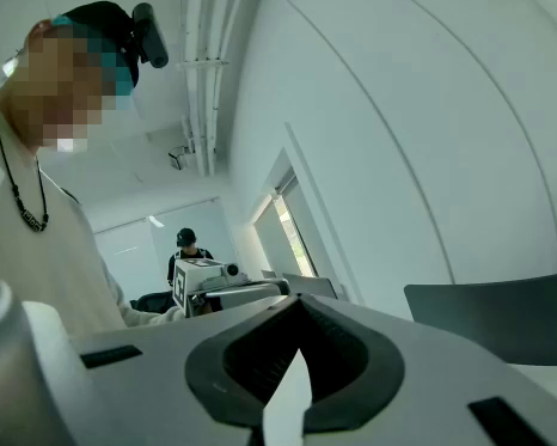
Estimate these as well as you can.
### Is point (320,291) at less than 230 cm from the camera?
yes

### Is point (378,67) at less than 30 cm from the camera?
no

### Is point (423,221) at less than 18 cm from the camera?
no

### Is point (372,196) at less than 90 cm from the camera?
yes

### Is point (157,245) at less than 400 cm from the camera?
yes

